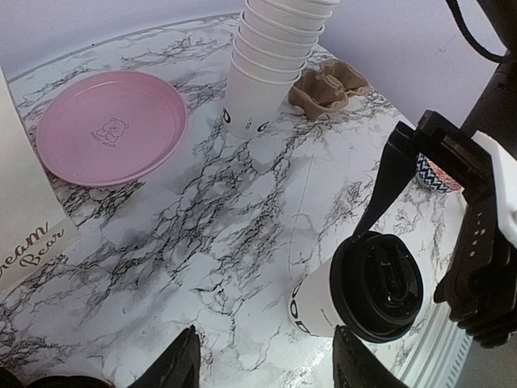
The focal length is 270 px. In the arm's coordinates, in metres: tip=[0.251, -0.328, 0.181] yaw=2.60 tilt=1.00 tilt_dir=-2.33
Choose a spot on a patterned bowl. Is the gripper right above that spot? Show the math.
Patterned bowl: at (431, 177)
Spot straight below the gripper: (208, 343)
Gap right in the picture ≈ 0.339 m
Gap up in the picture ≈ 0.233 m
Picture right, in the arm's axes = (cos(yaw), sin(yaw)) = (cos(2.60), sin(2.60)) = (-0.857, 0.516)
Picture up, in the arm's axes = (-sin(yaw), cos(yaw)) = (-0.516, -0.857)
Move = gap right × picture right + gap up × picture up = 0.339 × (-0.857, 0.516) + 0.233 × (-0.516, -0.857) = (-0.411, -0.025) m
Goal = tip + move = (0.251, -0.328) + (-0.411, -0.025) = (-0.160, -0.353) m
Distance to move = √((-0.411)² + (-0.025)²) = 0.412 m
Lined up (within 0.02 m)? 0.412 ≥ 0.02, so no
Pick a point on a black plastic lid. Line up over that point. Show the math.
Black plastic lid: at (376, 278)
Spot straight below the gripper: (208, 343)
Gap right in the picture ≈ 0.093 m
Gap up in the picture ≈ 0.038 m
Picture right, in the arm's axes = (cos(yaw), sin(yaw)) = (cos(2.60), sin(2.60)) = (-0.857, 0.516)
Picture up, in the arm's axes = (-sin(yaw), cos(yaw)) = (-0.516, -0.857)
Move = gap right × picture right + gap up × picture up = 0.093 × (-0.857, 0.516) + 0.038 × (-0.516, -0.857) = (-0.099, 0.015) m
Goal = tip + move = (0.251, -0.328) + (-0.099, 0.015) = (0.152, -0.313) m
Distance to move = √((-0.099)² + 0.015²) = 0.100 m
Already lined up (within 0.02 m)? 0.100 ≥ 0.02, so no
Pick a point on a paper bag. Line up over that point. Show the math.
Paper bag: at (36, 229)
Spot straight below the gripper: (208, 343)
Gap right in the picture ≈ -0.162 m
Gap up in the picture ≈ 0.064 m
Picture right, in the arm's axes = (cos(yaw), sin(yaw)) = (cos(2.60), sin(2.60)) = (-0.857, 0.516)
Picture up, in the arm's axes = (-sin(yaw), cos(yaw)) = (-0.516, -0.857)
Move = gap right × picture right + gap up × picture up = -0.162 × (-0.857, 0.516) + 0.064 × (-0.516, -0.857) = (0.106, -0.138) m
Goal = tip + move = (0.251, -0.328) + (0.106, -0.138) = (0.357, -0.466) m
Distance to move = √(0.106² + (-0.138)²) = 0.174 m
Already lined up (within 0.02 m)? 0.174 ≥ 0.02, so no
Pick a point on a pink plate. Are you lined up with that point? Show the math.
Pink plate: at (117, 123)
Spot straight below the gripper: (208, 343)
Gap right in the picture ≈ -0.147 m
Gap up in the picture ≈ 0.245 m
Picture right, in the arm's axes = (cos(yaw), sin(yaw)) = (cos(2.60), sin(2.60)) = (-0.857, 0.516)
Picture up, in the arm's axes = (-sin(yaw), cos(yaw)) = (-0.516, -0.857)
Move = gap right × picture right + gap up × picture up = -0.147 × (-0.857, 0.516) + 0.245 × (-0.516, -0.857) = (0.000, -0.286) m
Goal = tip + move = (0.251, -0.328) + (0.000, -0.286) = (0.251, -0.614) m
Distance to move = √(0.000² + (-0.286)²) = 0.286 m
Lined up (within 0.02 m)? 0.286 ≥ 0.02, so no
